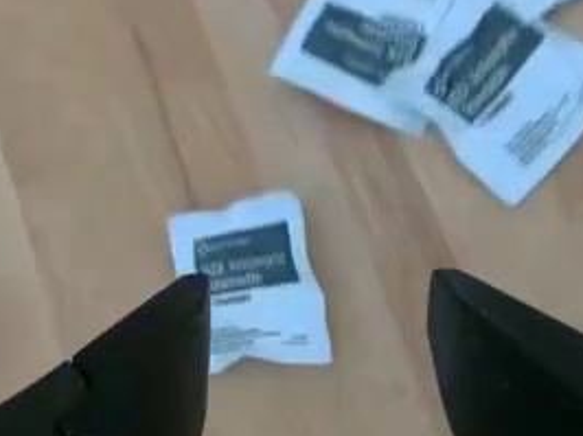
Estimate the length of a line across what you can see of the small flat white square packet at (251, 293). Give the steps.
Real size ≈ 5.2 cm
Edge pixels: (231, 205), (268, 363)
Size in pixels = √((268 - 231)² + (363 - 205)²) = 162 px
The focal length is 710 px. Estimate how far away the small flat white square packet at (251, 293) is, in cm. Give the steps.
Distance from the camera = focal length · real size / size in pixels = 710 · 5.2 / 162 = 22.8 cm
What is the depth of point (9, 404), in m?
0.065
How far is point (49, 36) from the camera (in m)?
0.275
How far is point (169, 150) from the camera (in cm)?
25.1
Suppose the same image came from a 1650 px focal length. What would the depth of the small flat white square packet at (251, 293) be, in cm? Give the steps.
Distance from the camera = focal length · real size / size in pixels = 1650 · 5.2 / 162 = 53.0 cm
